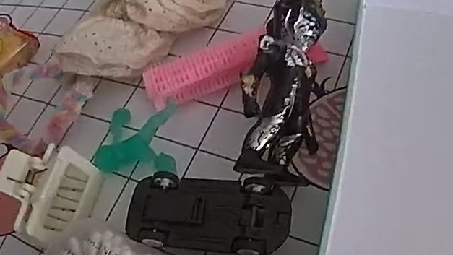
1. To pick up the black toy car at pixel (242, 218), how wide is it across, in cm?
3.3 cm.
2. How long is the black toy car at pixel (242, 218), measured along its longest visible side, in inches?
3.0 in.
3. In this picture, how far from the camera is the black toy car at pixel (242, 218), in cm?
19.6 cm.
